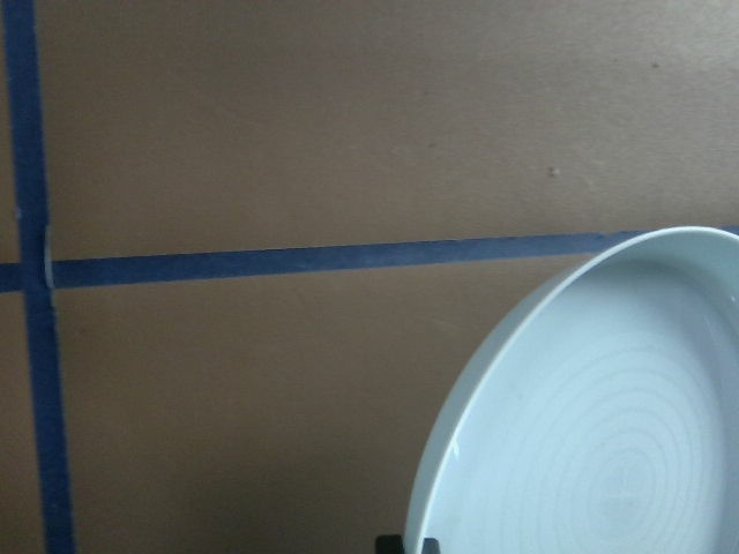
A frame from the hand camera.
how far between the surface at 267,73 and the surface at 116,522 19.3 cm.
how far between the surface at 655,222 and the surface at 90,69 29.5 cm.
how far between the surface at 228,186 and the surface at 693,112 27.5 cm.
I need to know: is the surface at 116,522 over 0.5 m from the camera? No.
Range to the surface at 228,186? 22.3 cm.
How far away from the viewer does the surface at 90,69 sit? 20.1 cm.
